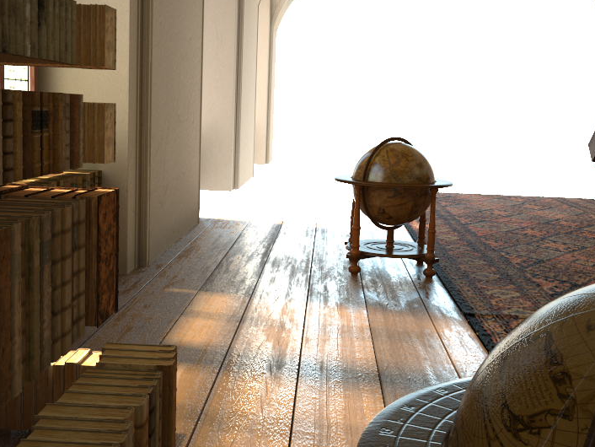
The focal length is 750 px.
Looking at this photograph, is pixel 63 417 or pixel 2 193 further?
pixel 2 193

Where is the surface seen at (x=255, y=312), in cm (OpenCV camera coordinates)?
(-35, 74, 626)

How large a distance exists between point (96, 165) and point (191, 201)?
3.08m

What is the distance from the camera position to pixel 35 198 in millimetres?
3156

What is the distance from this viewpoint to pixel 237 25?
15.0 m

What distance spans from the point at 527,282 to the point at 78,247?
5641 mm

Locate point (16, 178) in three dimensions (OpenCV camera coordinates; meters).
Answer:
(-0.91, -0.15, 2.43)

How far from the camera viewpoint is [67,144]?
2908 millimetres

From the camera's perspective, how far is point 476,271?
811 centimetres

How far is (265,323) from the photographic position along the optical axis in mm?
5947

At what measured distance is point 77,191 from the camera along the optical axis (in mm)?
3492

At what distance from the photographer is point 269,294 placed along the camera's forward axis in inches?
270

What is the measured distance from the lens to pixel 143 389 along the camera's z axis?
298 centimetres

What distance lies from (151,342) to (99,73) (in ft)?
10.1

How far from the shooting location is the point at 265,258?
336 inches

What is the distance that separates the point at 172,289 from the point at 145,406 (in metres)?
4.14

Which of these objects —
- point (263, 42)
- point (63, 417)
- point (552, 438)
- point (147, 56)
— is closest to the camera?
point (552, 438)

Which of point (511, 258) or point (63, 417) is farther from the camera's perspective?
point (511, 258)

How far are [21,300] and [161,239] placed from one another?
19.8 ft

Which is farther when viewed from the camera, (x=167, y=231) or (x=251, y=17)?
(x=251, y=17)

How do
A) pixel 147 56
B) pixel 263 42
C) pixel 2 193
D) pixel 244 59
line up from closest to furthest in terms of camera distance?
pixel 2 193
pixel 147 56
pixel 244 59
pixel 263 42

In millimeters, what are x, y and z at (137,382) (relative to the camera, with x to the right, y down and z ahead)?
(-646, 641, 3053)

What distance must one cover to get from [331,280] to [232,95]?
324 inches
